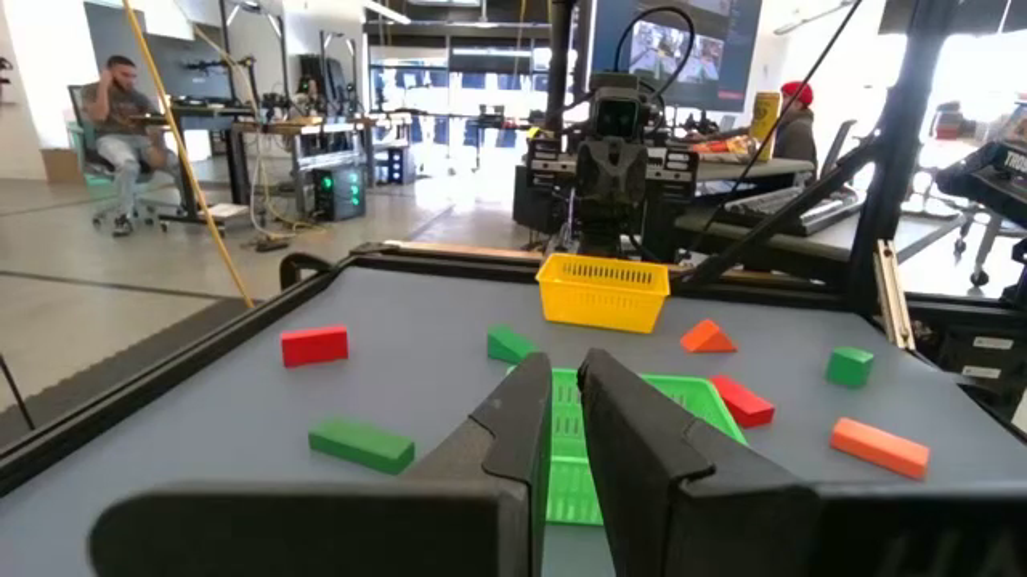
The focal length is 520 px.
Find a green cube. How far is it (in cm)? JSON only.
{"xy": [851, 366], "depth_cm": 50.4}
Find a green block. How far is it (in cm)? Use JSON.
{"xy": [511, 347], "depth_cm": 52.3}
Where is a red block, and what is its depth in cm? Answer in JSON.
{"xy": [315, 345], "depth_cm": 49.7}
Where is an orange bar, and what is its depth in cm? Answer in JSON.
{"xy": [864, 441], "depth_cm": 39.9}
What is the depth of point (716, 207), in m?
0.957
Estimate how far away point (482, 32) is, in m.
4.363
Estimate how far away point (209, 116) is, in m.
3.724
